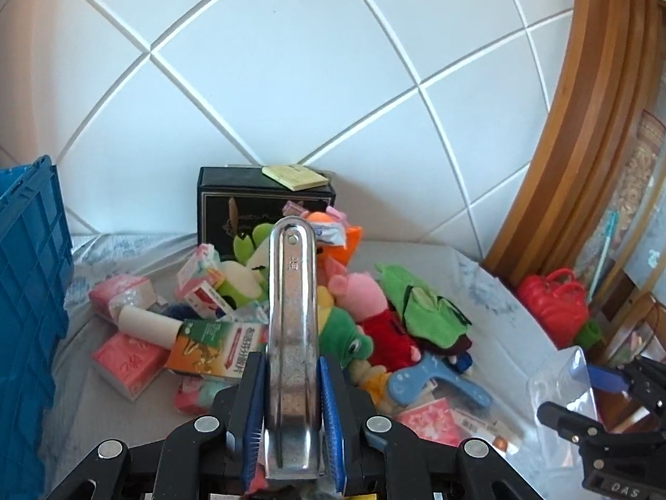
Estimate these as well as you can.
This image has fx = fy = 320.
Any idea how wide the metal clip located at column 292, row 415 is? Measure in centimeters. 1.9cm or so.
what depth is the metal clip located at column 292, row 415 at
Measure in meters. Maybe 0.105m.
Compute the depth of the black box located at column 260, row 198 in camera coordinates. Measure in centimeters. Depth: 61.7cm.
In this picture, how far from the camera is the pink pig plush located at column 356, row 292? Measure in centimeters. It's about 51.6cm away.
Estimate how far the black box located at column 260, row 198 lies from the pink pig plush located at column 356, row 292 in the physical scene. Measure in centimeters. I get 26.4cm.
